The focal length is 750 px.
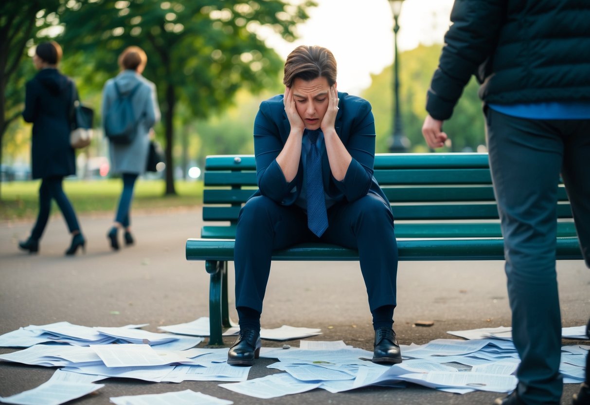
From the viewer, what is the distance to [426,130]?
2.99 metres

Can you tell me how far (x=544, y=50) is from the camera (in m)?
2.64

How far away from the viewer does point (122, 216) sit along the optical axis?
8805 mm

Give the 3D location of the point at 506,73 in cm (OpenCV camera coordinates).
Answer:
(76, -47, 272)

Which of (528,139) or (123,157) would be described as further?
(123,157)

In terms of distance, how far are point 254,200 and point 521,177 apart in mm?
1488

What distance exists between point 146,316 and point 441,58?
3011mm

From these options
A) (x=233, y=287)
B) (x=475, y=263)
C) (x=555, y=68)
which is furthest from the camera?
(x=475, y=263)

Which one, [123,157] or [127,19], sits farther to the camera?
[127,19]

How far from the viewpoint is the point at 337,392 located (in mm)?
3170

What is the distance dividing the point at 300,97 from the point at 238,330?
1.49 metres

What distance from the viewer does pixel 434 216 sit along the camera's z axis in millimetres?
4598

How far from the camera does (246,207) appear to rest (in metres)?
3.74

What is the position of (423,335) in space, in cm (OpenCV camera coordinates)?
(75, 77, 436)

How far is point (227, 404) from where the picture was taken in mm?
2984

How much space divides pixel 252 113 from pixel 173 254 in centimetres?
7098

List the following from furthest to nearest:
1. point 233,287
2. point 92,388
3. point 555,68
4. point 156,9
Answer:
1. point 156,9
2. point 233,287
3. point 92,388
4. point 555,68

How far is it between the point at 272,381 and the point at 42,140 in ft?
19.0

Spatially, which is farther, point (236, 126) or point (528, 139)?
point (236, 126)

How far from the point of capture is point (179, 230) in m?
11.7

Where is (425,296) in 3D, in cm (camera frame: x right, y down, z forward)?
(101, 73, 581)

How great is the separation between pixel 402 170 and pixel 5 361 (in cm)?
250

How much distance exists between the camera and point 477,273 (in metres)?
7.08
